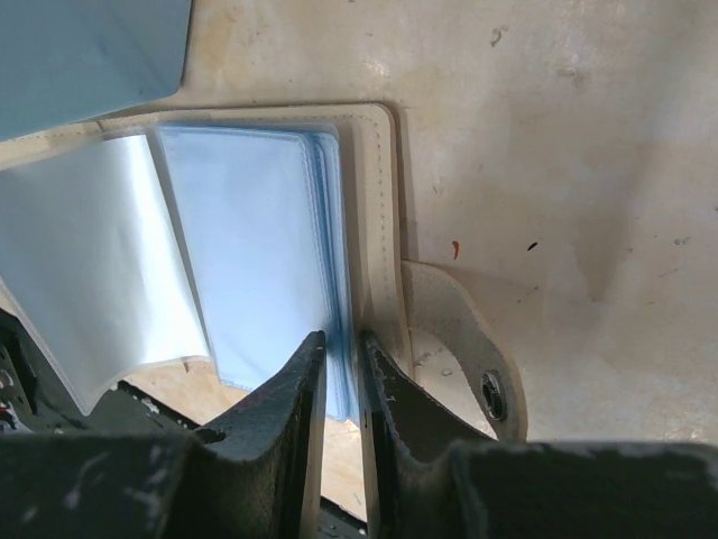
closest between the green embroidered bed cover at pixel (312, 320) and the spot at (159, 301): not found
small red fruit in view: no
